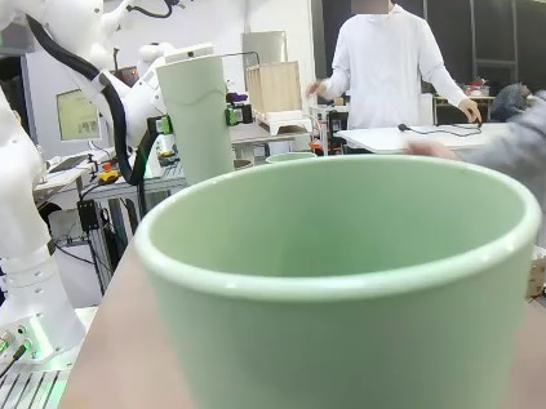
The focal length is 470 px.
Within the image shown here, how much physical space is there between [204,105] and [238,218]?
47.4 centimetres

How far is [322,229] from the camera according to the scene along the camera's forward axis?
129mm

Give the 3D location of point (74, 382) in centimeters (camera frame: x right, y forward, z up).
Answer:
(-24.2, 49.1, -20.4)

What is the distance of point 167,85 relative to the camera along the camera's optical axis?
1.831 feet

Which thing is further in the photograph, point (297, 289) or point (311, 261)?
point (311, 261)

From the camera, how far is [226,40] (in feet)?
19.597

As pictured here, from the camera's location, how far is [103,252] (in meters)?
2.451

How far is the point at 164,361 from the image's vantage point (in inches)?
20.47

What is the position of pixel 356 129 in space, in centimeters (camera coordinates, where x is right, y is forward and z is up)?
(41.4, 228.4, 38.1)

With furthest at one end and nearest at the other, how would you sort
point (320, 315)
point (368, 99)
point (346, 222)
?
point (368, 99), point (346, 222), point (320, 315)

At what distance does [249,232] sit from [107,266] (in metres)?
2.564

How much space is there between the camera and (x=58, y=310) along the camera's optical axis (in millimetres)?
800

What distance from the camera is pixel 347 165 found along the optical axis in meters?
0.125

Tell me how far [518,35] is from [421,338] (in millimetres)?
7173

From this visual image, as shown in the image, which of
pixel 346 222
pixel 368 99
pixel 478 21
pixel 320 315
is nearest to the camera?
pixel 320 315

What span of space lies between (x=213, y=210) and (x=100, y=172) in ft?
8.321

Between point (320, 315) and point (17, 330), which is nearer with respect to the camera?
point (320, 315)

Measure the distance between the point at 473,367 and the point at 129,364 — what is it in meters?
0.528

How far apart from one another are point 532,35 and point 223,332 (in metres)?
7.314

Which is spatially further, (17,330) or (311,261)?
(17,330)

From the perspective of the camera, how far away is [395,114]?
2.154 m

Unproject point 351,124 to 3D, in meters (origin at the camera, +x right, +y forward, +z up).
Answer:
(0.388, 2.287, 0.407)

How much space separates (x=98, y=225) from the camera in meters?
2.381
